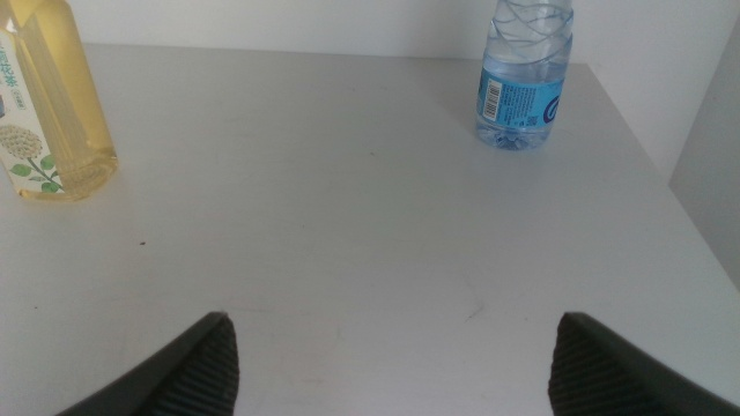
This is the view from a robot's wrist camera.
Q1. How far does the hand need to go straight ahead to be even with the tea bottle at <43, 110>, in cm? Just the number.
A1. 23.7

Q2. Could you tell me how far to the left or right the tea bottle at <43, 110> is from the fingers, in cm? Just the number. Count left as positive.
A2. 21.7

